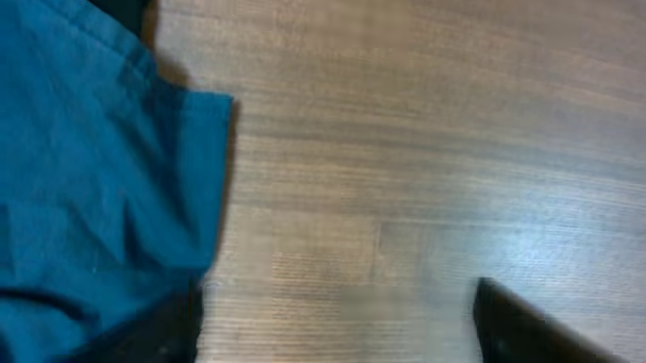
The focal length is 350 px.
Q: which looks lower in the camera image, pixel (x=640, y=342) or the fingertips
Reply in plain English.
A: In the camera image, pixel (x=640, y=342) appears lower than the fingertips.
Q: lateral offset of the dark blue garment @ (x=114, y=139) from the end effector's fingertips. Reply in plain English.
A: The left/right gap between the gripper fingers and the dark blue garment @ (x=114, y=139) measures 4.1 inches left.
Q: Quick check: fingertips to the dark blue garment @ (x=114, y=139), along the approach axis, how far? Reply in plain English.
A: Ignoring sideways offset, the dark blue garment @ (x=114, y=139) is ahead of the fingertips along the gripper's axis by 3.1 inches.
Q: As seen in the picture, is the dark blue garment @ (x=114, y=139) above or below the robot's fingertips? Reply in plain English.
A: The dark blue garment @ (x=114, y=139) appears above the robot's fingertips in the picture.
